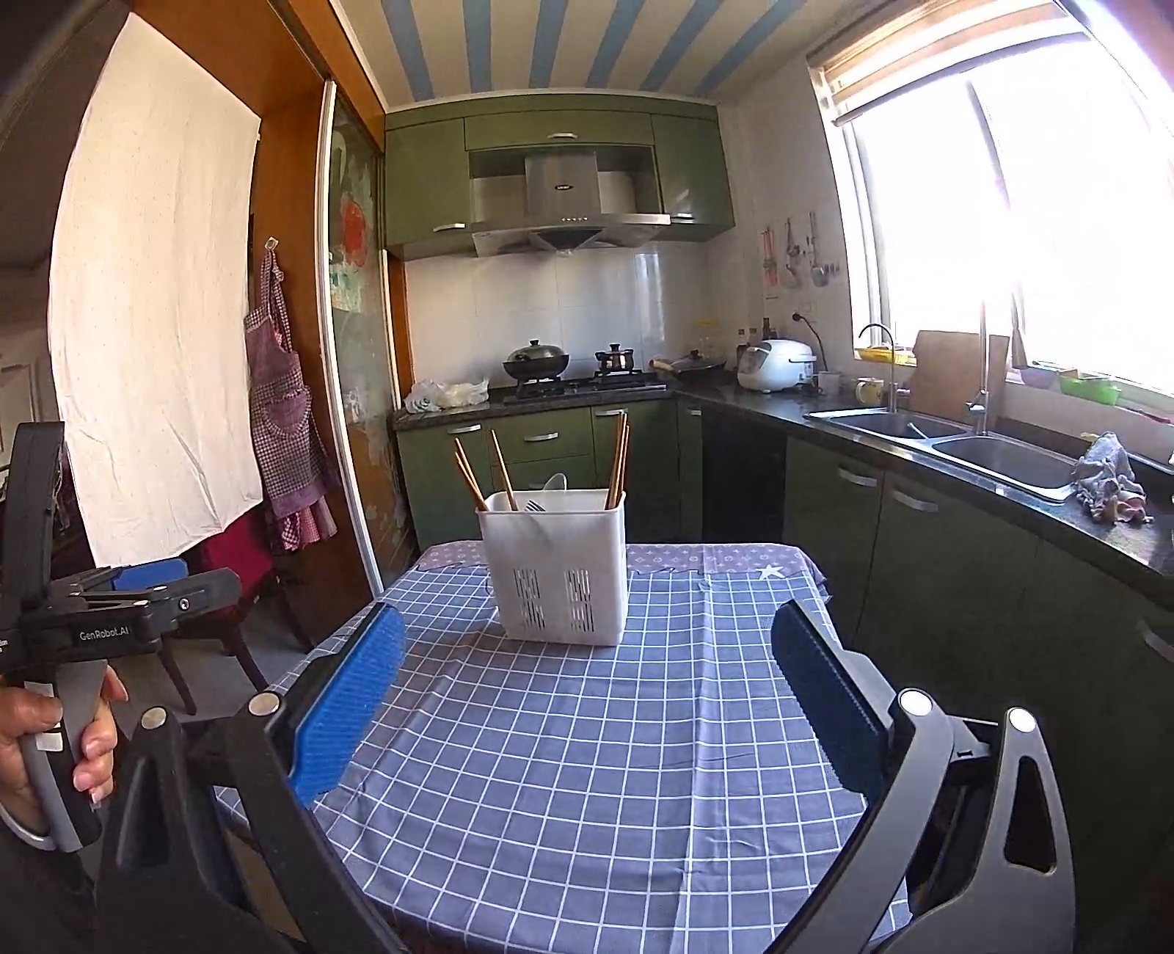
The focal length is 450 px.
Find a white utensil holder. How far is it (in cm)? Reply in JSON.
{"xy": [560, 561], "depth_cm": 43.4}
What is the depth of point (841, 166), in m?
1.25
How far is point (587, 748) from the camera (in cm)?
32.7
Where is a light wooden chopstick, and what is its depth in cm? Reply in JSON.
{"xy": [470, 478], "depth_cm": 42.7}
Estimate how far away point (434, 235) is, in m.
1.79
